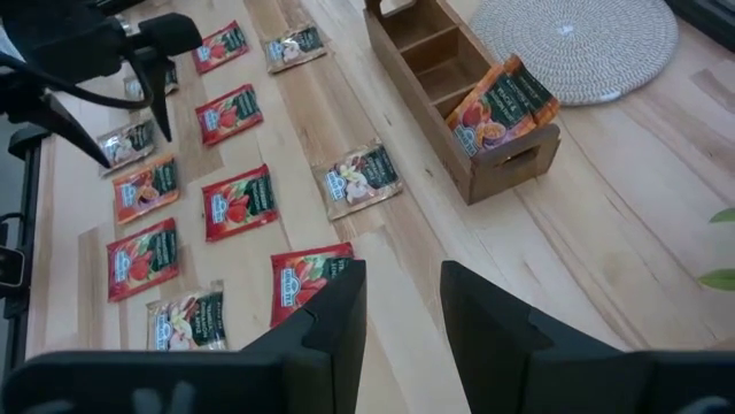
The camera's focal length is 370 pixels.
In the gripper's forward direction, the gap from the tips to the red tea sachet at column 141, row 254 measures 23.7 cm.
To line the gripper up with the orange tea sachet at column 490, row 119, it should move 9.0 cm to the right and 1.8 cm up.
The gripper's remaining advance to be level with the orange tea sachet at column 490, row 119 is 21.9 cm.
Measured sideways from the fingers, the position of the red tea sachet at column 141, row 254 is 24.0 cm to the left.
